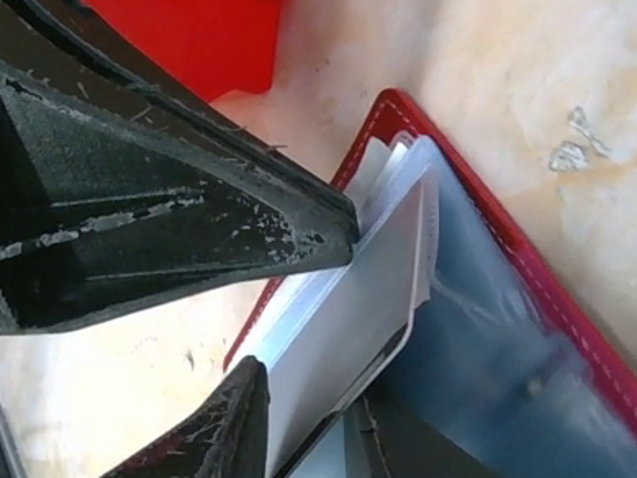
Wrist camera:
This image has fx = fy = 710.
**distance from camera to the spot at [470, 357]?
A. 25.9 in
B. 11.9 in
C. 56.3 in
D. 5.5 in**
D.

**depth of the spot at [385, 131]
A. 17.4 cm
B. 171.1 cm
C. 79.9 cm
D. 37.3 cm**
A.

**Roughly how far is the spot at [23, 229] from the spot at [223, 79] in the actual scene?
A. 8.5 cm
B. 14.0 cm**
A.

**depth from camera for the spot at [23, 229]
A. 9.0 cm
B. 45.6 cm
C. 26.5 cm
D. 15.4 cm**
D.

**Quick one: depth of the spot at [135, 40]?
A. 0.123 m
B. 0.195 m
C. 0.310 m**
B.

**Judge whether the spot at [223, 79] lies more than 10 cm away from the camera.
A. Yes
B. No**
A.

